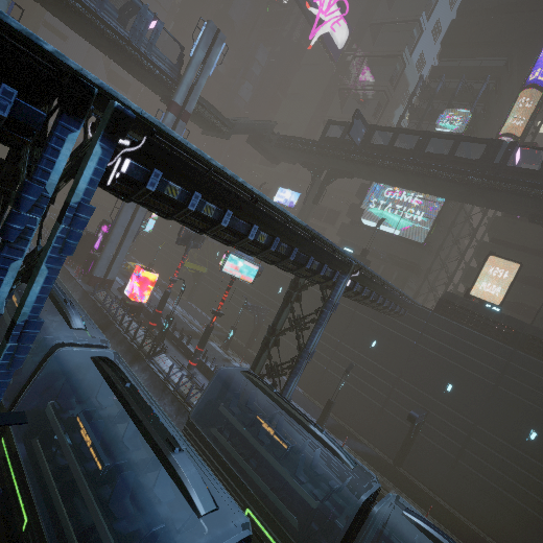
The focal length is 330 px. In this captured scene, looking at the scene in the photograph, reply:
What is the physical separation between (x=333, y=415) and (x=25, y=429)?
23931 mm

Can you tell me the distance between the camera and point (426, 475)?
24312 mm

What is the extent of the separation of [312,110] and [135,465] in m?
62.8

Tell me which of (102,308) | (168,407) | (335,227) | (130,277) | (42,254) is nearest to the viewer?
(42,254)

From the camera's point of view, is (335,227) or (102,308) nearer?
(102,308)

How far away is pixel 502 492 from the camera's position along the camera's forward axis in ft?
70.2

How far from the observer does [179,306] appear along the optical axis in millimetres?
40034

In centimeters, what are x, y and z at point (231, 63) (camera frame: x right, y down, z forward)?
(-917, -4852, 7880)

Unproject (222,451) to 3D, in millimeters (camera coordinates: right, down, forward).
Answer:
(-2200, 8289, 15373)

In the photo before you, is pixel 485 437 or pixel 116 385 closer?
pixel 116 385

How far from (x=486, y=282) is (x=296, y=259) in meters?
29.2

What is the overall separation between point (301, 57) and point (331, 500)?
81.9 meters

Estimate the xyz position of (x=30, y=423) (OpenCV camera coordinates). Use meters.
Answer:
(-7.90, 5.00, 11.24)

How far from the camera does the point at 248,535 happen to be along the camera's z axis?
7.25 meters

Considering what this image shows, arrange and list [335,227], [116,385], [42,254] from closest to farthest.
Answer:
[42,254], [116,385], [335,227]

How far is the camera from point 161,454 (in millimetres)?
8017

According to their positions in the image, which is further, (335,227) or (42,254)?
(335,227)

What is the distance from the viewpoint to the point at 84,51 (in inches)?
3138

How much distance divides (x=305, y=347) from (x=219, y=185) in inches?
429

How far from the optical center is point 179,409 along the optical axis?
20.2 metres

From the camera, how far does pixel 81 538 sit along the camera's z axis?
27.7 ft

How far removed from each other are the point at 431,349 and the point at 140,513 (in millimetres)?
23760

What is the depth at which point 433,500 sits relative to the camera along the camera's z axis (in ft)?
74.3
